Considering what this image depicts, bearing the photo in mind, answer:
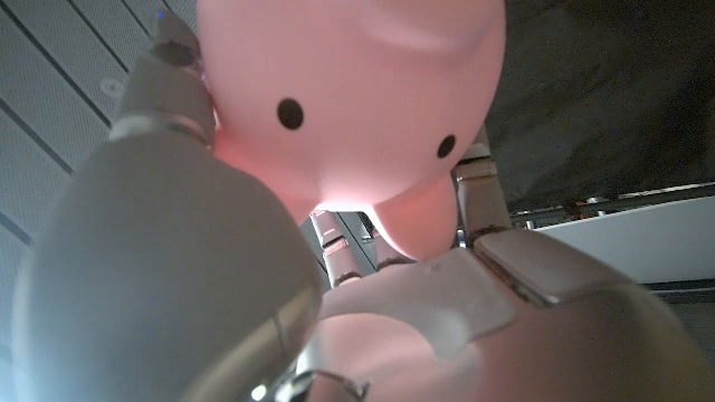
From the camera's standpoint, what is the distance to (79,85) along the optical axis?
57.6cm

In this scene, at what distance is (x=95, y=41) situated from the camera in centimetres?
58.8

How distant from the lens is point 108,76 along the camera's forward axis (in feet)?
1.966

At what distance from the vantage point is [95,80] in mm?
588

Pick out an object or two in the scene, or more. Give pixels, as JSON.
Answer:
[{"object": "piggy bank", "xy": [369, 101]}]

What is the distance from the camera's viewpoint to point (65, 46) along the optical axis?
56.4 centimetres

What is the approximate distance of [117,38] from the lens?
0.608 metres
